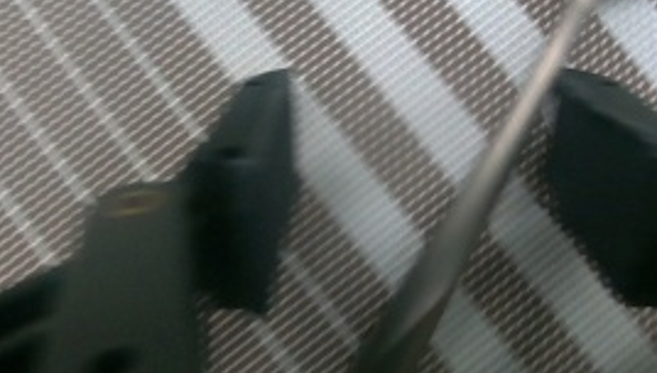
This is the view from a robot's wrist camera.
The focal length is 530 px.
Question: Report the depth value at the brown-and-white striped placemat @ (113, 15). Round it.
Answer: Around 11 cm.

Question: Which of the spot at pixel (444, 119) or the spot at pixel (626, 101) is the shorter distance from the camera?
Answer: The spot at pixel (626, 101) is closest.

Question: Quick one: the spot at pixel (645, 224) or the spot at pixel (344, 344), which is farther out from the camera?
Answer: The spot at pixel (344, 344) is more distant.

Question: Along the viewing direction, how far away is the spot at pixel (315, 276)? Round it.
Answer: That's 10 cm.

Question: Along the viewing direction, how far away is the silver fork @ (506, 150)? Round it.
Answer: Around 10 cm.

Question: From this vantage point, how far off is the spot at pixel (45, 241)? Round it.
Answer: About 11 cm.

Question: what depth is the spot at pixel (378, 62) at
Round it.
Answer: Around 10 cm.

